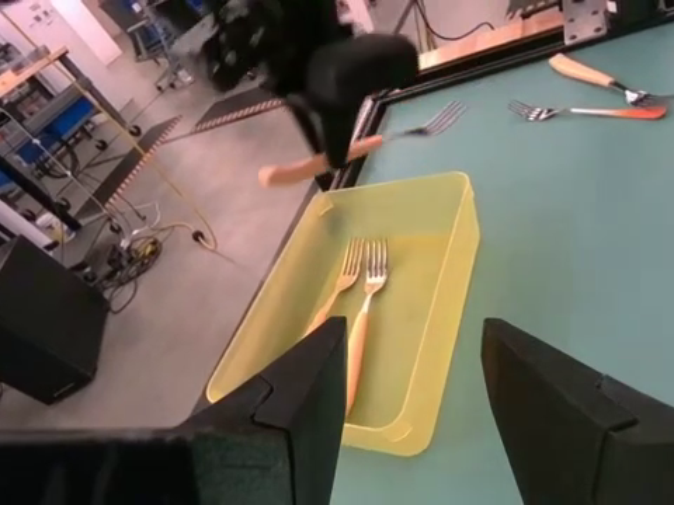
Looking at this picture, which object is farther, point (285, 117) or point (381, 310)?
point (285, 117)

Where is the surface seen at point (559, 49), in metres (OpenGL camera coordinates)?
(0.297, 0.271, -0.582)

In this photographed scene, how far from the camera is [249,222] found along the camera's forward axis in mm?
2587

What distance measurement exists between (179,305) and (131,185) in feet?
6.561

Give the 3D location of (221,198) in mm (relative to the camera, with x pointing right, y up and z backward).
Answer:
(-729, 343, -2966)

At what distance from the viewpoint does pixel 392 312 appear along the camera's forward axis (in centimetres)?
42.7

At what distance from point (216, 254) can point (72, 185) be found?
1976 mm

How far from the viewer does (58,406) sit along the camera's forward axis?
2.228 m

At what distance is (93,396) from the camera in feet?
7.059

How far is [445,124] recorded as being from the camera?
60.4 cm

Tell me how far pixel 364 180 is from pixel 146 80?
5909 millimetres

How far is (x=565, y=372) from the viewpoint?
7.3 cm

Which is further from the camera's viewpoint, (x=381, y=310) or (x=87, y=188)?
(x=87, y=188)

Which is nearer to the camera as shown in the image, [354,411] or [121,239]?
[354,411]

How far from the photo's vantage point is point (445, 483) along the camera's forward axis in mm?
297

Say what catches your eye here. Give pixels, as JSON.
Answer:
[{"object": "light orange fork", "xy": [358, 145]}]

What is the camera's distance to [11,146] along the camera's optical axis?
308.5 centimetres

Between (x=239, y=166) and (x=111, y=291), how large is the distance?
1.126 meters
